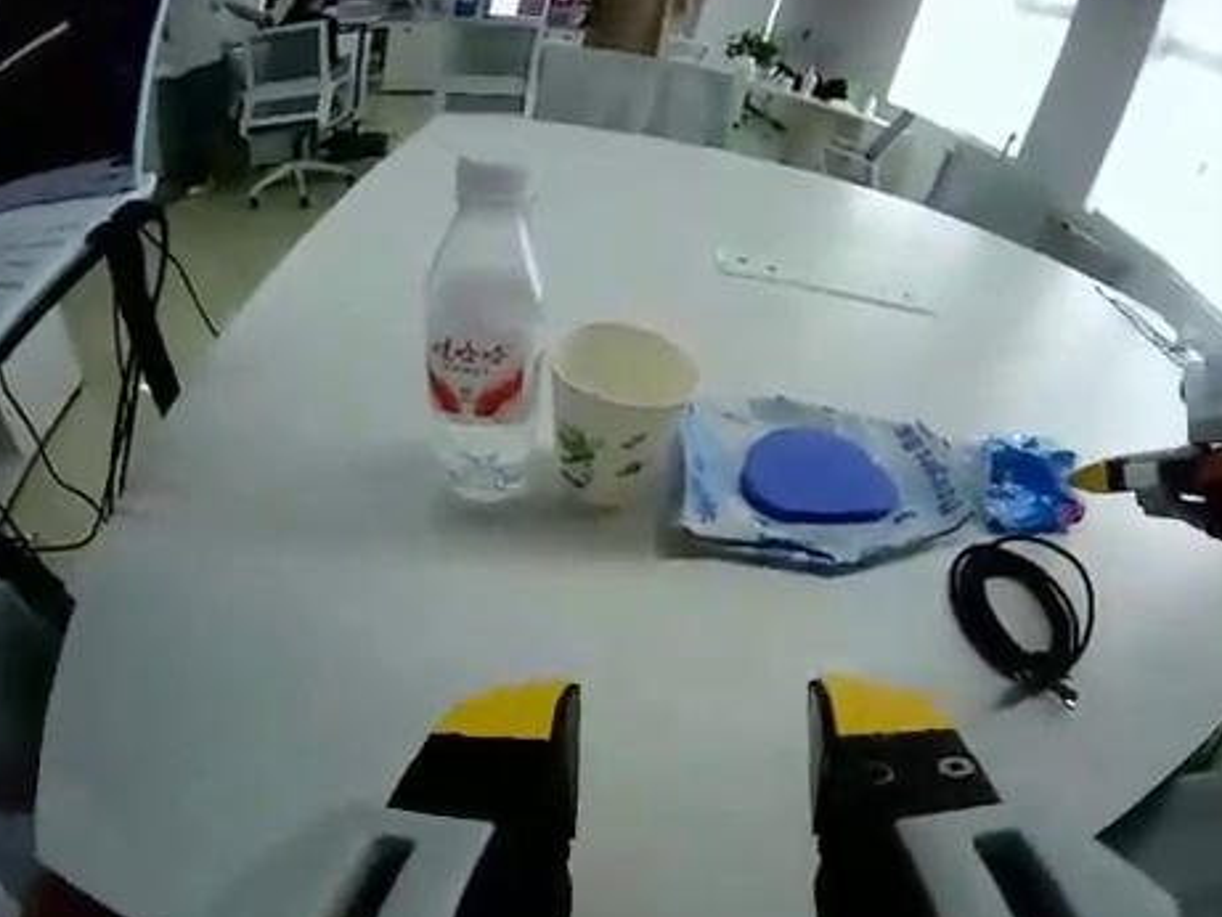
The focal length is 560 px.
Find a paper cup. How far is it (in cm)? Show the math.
Location: (621, 377)
Edge pixels: (624, 324), (624, 504)
Span in pixels = 504 - 324 = 180 px
True span ≈ 9.6 cm
Depth = focal length * true span / span in pixels = 560 * 9.6 / 180 = 29.9 cm
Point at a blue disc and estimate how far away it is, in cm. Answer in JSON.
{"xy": [804, 473], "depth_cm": 34.8}
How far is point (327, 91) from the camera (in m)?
1.838
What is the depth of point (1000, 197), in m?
2.038
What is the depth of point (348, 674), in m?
0.196
